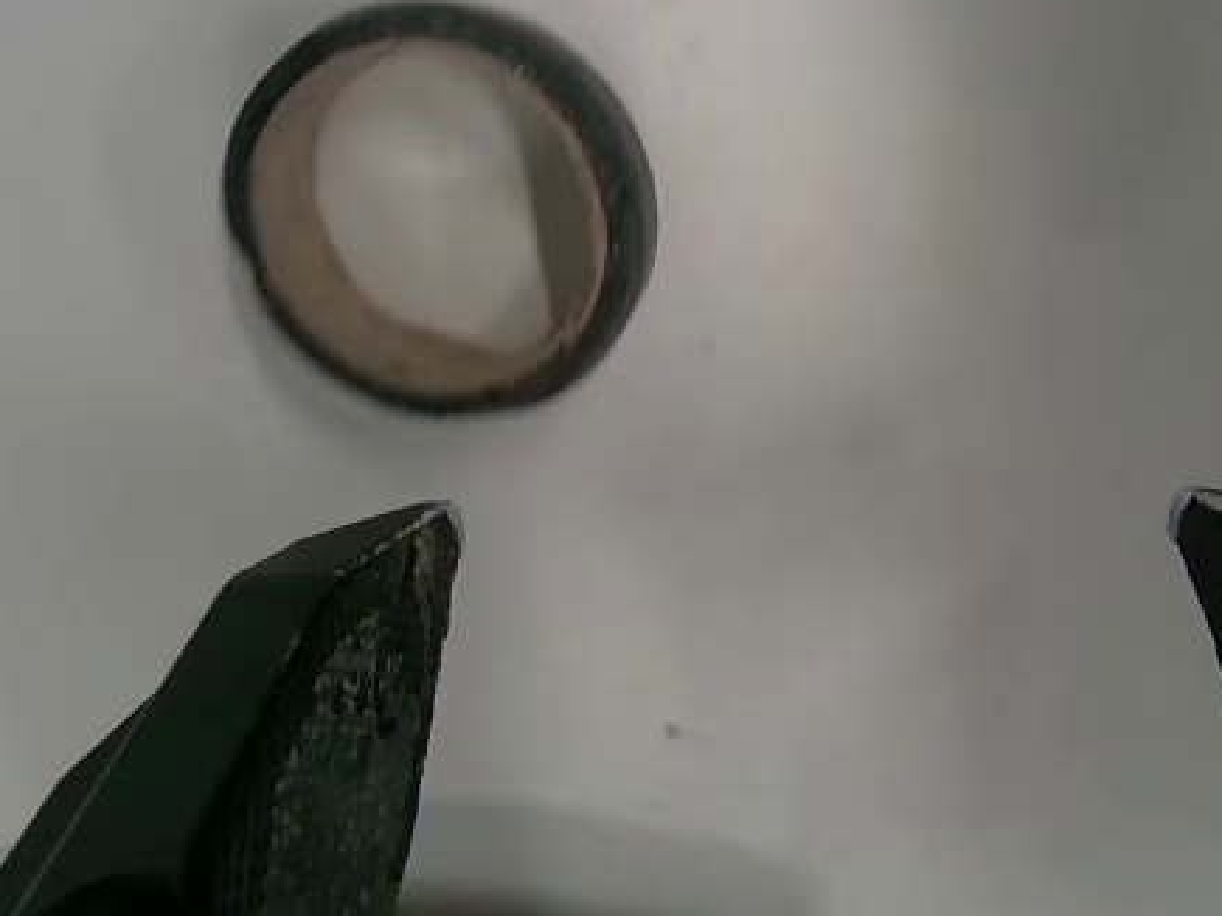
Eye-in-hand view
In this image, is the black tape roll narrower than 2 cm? No.
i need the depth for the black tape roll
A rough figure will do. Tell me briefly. 11 cm, roughly.
